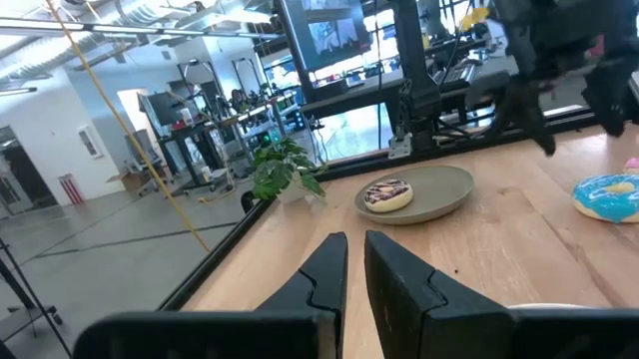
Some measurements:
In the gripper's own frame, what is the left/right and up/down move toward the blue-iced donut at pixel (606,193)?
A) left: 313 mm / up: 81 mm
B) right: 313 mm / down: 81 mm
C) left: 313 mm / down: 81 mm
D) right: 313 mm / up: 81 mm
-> B
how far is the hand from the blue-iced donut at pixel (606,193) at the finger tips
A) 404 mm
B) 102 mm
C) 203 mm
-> A
